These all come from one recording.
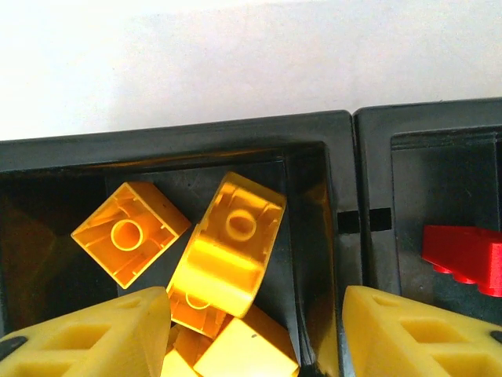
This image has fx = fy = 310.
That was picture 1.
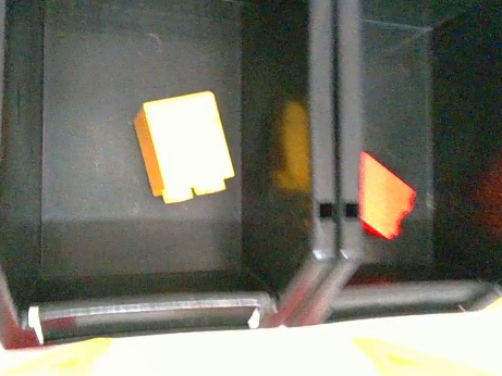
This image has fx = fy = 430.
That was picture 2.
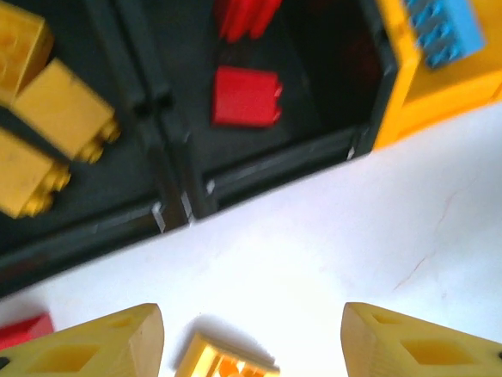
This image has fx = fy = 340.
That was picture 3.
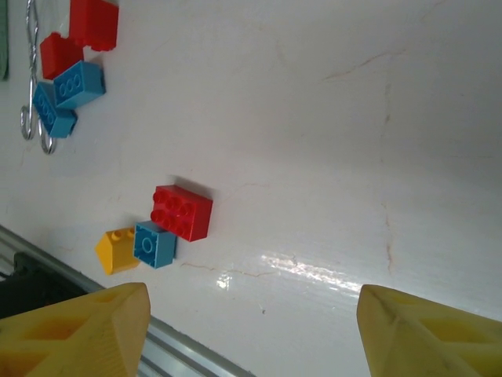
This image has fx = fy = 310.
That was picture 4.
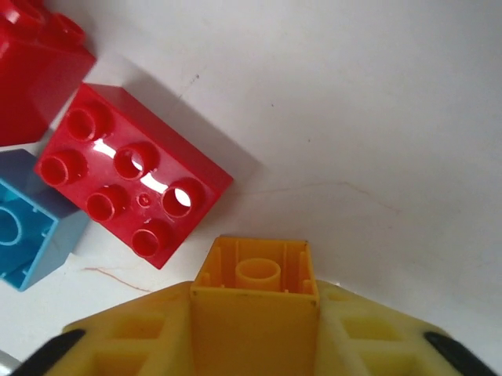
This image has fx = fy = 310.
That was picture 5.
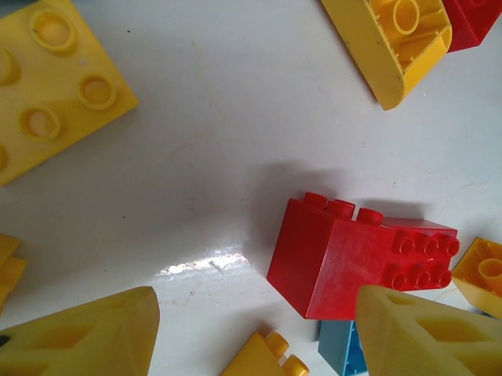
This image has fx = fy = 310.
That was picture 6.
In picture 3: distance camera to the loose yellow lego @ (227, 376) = 7.9 in
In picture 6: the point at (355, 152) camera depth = 5.6 in
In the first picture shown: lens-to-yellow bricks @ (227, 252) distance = 5.0 in
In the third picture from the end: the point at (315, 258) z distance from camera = 7.8 in
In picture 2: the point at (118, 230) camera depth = 8.0 in
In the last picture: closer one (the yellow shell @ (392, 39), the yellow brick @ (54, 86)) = The yellow brick
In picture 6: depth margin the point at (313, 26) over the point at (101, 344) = 2.4 in
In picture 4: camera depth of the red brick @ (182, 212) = 9.3 in
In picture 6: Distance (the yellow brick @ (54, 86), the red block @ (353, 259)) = 4.2 in
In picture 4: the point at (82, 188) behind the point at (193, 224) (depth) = 5.1 in
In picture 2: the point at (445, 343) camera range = 10.6 in
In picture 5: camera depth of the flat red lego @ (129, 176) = 3.3 in
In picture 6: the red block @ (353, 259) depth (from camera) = 4.4 in
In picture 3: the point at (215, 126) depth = 8.8 in
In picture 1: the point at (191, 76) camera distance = 6.6 in
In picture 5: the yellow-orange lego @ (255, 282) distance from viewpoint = 3.3 in
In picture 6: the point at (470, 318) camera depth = 2.7 in
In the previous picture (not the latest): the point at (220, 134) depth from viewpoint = 3.9 in
